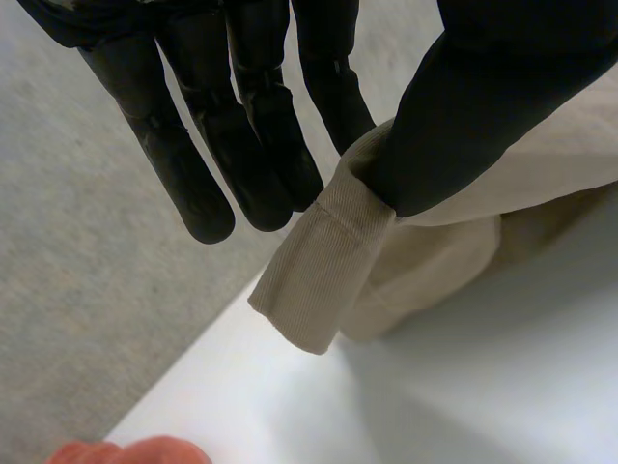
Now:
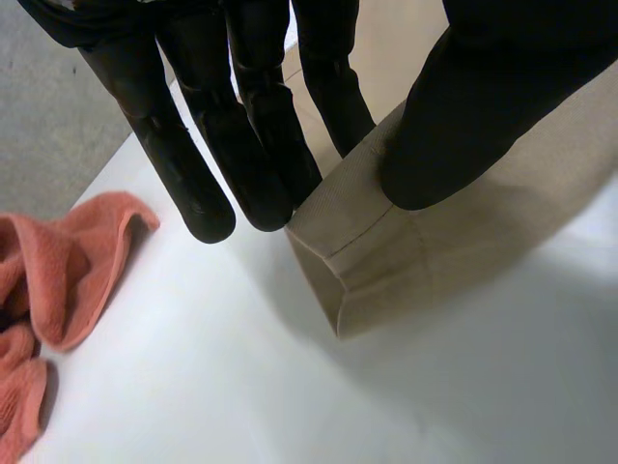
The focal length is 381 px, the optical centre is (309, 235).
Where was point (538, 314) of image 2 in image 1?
out of view
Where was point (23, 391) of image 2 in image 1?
out of view
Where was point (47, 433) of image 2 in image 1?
out of view
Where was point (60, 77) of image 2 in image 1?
[142, 296]
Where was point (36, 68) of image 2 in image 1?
[124, 289]
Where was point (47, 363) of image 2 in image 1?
out of view
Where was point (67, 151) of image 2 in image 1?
[131, 362]
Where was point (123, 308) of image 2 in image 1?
out of view
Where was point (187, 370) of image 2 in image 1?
out of view
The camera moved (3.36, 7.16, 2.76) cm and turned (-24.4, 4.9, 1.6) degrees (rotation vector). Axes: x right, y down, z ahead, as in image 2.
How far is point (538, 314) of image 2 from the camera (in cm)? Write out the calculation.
Match in image 1: out of view, so can't triangulate
Depth ≈ 11.1 cm
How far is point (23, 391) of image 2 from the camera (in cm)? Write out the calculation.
Match in image 1: out of view, so can't triangulate
Depth ≈ 25.1 cm
